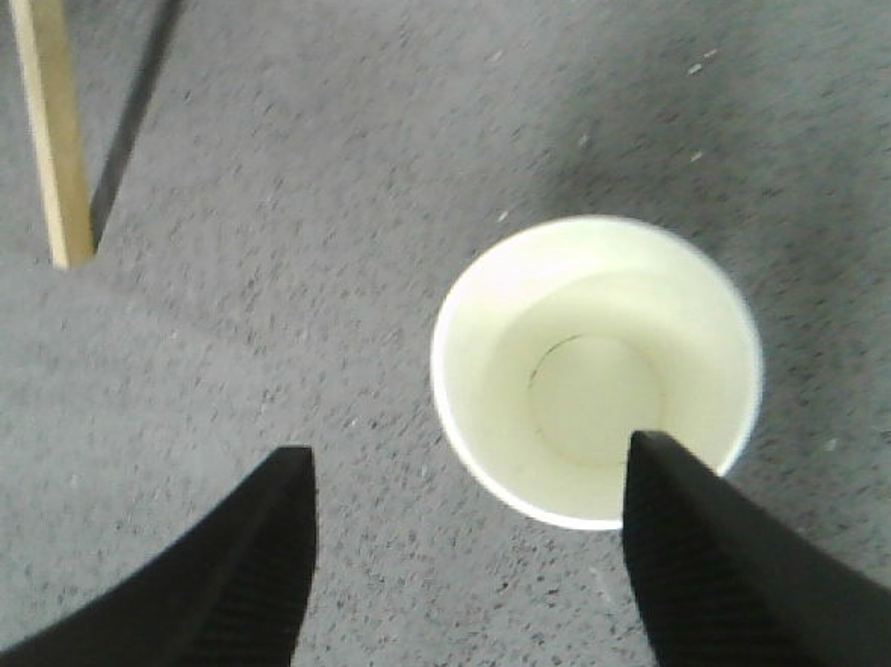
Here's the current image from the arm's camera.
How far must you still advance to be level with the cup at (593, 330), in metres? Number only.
0.188
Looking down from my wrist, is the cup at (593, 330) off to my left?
No.
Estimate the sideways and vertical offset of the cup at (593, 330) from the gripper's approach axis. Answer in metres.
0.055 to the right, 0.056 down
